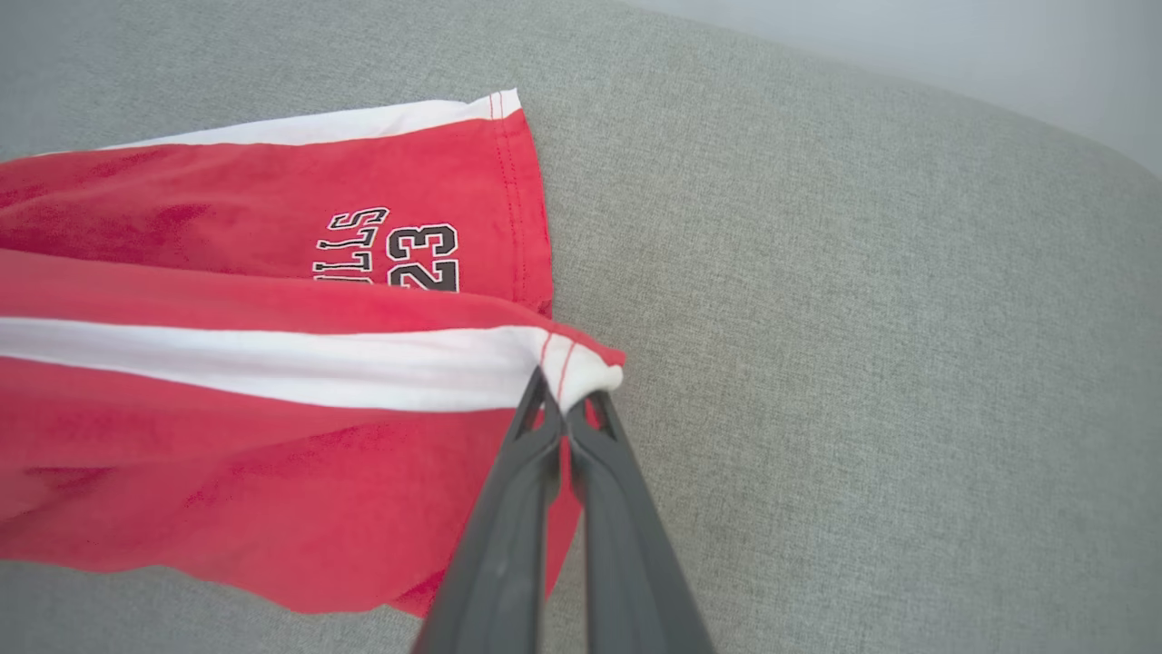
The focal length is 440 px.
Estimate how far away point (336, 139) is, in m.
0.222
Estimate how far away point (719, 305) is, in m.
0.208
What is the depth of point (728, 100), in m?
0.248
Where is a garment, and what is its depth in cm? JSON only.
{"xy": [260, 466], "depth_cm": 17.5}
